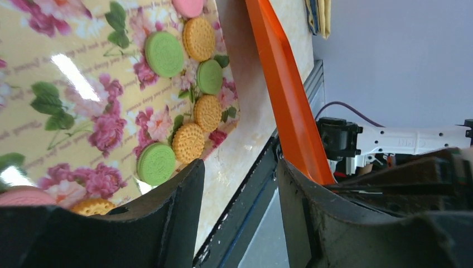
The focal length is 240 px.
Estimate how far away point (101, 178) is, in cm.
20.8
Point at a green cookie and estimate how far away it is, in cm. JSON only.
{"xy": [163, 49], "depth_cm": 23.7}
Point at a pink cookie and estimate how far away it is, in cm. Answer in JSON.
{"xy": [191, 10], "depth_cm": 26.6}
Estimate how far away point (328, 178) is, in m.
0.367
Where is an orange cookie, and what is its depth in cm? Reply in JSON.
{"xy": [188, 140], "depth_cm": 27.9}
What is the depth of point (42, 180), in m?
0.171
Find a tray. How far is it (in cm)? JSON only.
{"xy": [89, 107], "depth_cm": 19.3}
